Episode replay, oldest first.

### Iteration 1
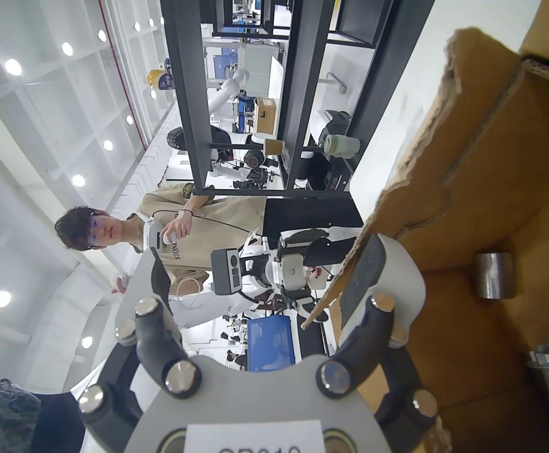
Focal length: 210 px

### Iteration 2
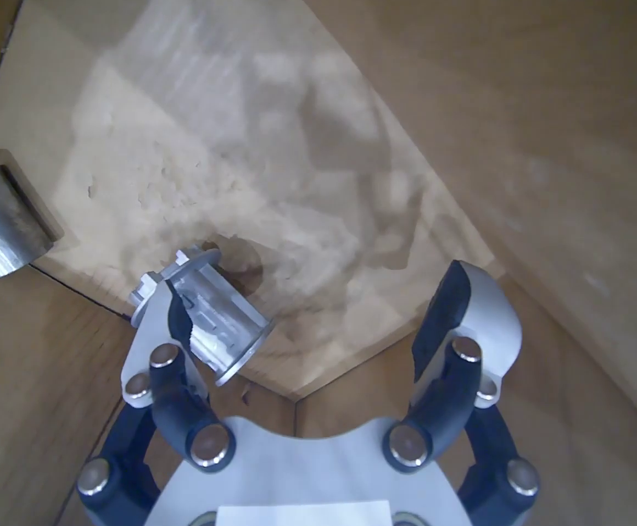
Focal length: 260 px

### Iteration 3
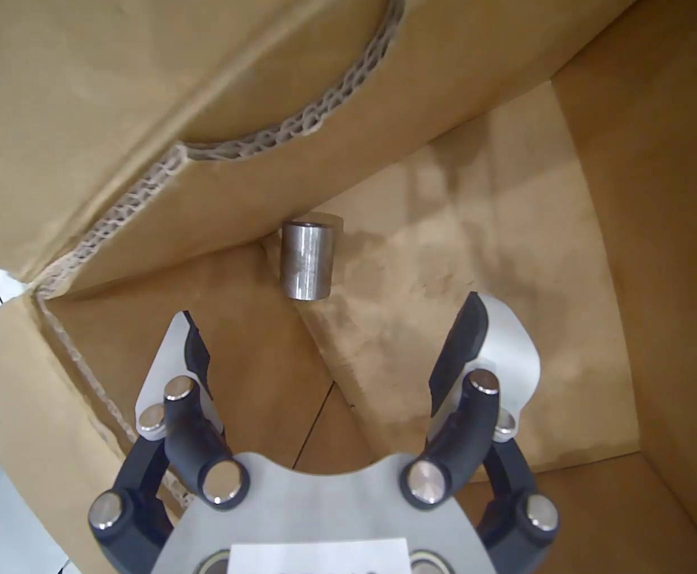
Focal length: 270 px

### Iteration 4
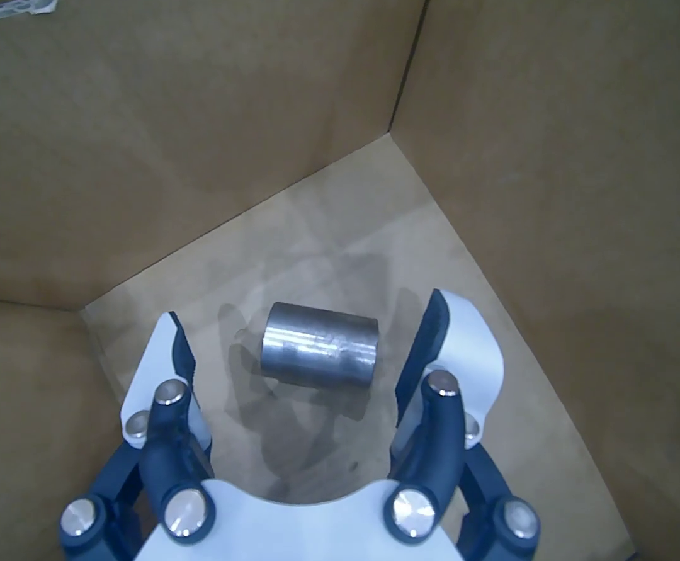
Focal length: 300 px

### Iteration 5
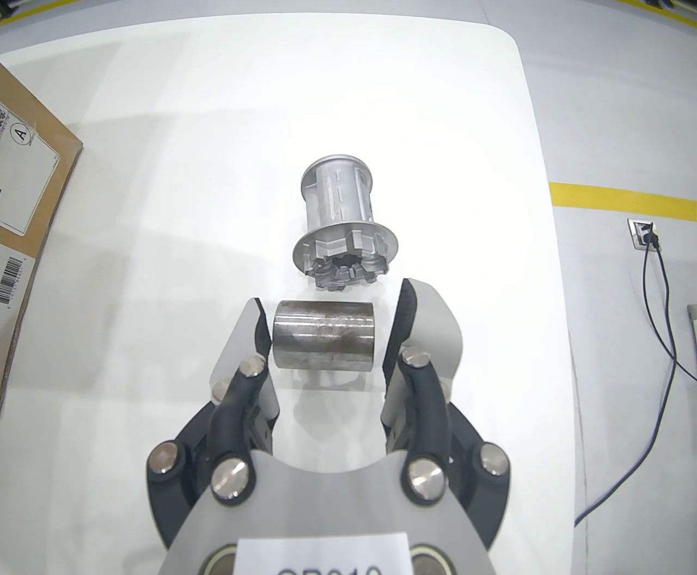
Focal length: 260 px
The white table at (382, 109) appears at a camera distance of 0.214 metres.
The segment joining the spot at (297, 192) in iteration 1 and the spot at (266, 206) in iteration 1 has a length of 0.171 metres.
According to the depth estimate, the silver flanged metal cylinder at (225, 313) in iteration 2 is 0.134 metres from the camera.
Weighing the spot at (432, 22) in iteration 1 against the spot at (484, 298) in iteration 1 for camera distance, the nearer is the spot at (484, 298) in iteration 1.
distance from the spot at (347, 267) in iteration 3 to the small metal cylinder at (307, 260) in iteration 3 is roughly 0.039 metres
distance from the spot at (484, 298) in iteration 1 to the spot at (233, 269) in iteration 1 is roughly 0.331 metres
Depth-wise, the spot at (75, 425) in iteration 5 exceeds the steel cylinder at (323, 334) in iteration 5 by 0.042 metres.
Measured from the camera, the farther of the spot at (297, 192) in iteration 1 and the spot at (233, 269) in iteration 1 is the spot at (297, 192) in iteration 1.
